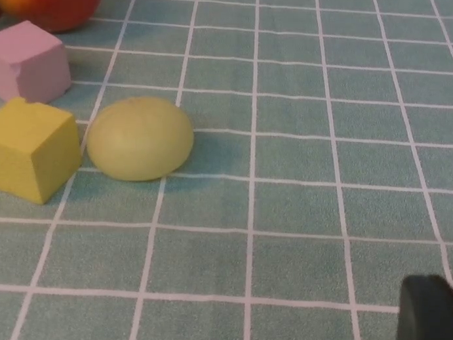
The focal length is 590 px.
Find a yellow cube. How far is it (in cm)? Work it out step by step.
Position in the image: (26, 140)
Edge pixels: (10, 193), (42, 103)
Size in the image = √((42 - 10)² + (193 - 103)²) = 96 px
Actual size ≈ 4.9 cm
Distance = focal length × actual size / size in the image = 590 × 4.9 / 96 = 30.1 cm
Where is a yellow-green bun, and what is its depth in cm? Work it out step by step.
Position in the image: (139, 137)
Edge pixels: (87, 138), (193, 138)
Size in the image = 193 - 87 = 106 px
Actual size ≈ 5.5 cm
Distance = focal length × actual size / size in the image = 590 × 5.5 / 106 = 30.6 cm
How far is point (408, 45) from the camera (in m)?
0.45
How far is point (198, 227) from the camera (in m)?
0.30
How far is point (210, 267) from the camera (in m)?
0.28
